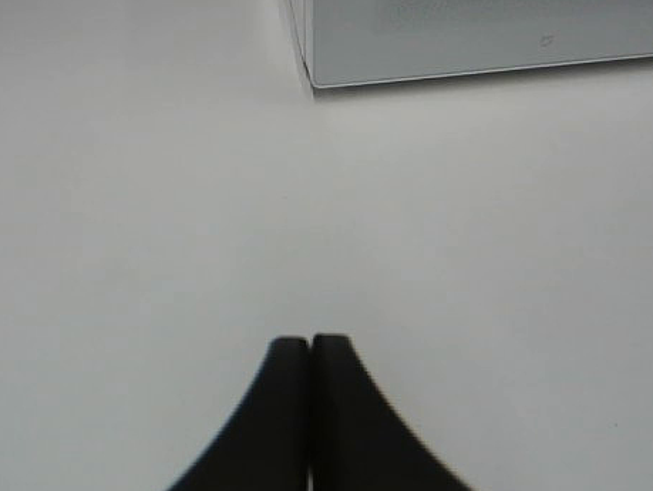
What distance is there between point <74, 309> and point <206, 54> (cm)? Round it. 25cm
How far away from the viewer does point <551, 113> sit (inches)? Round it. 21in
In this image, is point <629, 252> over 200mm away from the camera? yes
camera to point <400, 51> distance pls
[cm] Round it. 50cm
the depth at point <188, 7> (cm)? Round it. 60cm
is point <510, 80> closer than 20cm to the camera no
